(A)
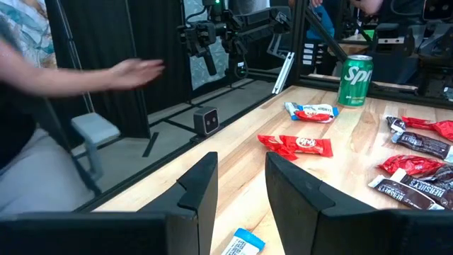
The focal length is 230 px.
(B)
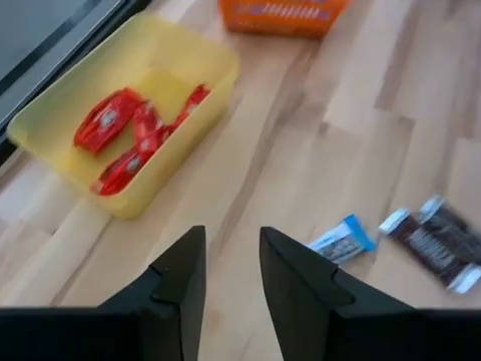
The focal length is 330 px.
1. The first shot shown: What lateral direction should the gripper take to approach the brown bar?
right
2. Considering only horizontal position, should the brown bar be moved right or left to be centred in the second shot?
left
